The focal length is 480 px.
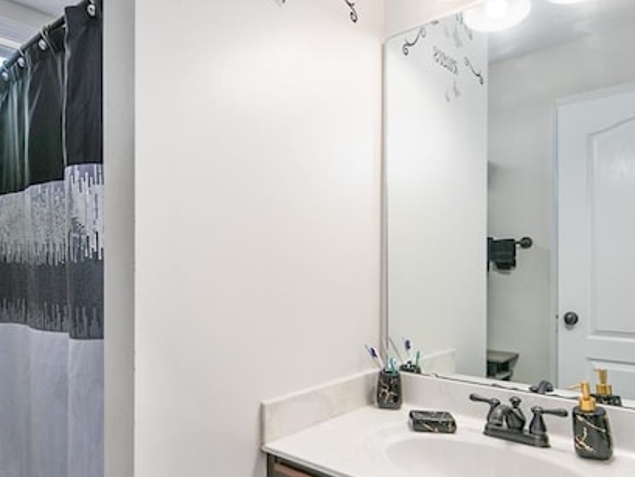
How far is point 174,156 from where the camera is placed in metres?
0.94

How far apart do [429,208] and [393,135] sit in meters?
0.26

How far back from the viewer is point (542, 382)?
1329mm

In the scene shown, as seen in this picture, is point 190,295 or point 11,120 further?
point 11,120

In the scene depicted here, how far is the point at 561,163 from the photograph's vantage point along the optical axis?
1.37m

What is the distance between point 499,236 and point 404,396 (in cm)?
55

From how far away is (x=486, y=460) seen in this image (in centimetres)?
120

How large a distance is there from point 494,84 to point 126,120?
107 centimetres

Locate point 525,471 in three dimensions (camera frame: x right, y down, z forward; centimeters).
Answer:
(46, 52, 115)

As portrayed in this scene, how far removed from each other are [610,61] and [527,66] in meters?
0.20

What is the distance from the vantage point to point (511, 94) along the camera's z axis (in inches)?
56.6

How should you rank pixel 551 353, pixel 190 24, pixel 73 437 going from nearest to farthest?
pixel 190 24, pixel 73 437, pixel 551 353

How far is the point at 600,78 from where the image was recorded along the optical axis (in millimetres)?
1312

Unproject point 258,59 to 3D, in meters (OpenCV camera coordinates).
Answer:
(-0.14, -0.42, 1.13)

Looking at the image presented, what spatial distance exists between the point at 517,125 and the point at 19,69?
5.05 feet

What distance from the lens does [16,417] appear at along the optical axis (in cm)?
145

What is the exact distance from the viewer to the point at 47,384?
1.28 metres

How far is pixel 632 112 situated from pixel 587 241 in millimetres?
330

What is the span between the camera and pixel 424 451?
4.05 feet

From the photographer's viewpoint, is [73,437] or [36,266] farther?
[36,266]

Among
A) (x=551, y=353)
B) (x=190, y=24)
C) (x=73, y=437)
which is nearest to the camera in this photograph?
(x=190, y=24)

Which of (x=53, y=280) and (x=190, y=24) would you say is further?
(x=53, y=280)

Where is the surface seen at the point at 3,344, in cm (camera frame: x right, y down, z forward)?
(-105, 35, 152)
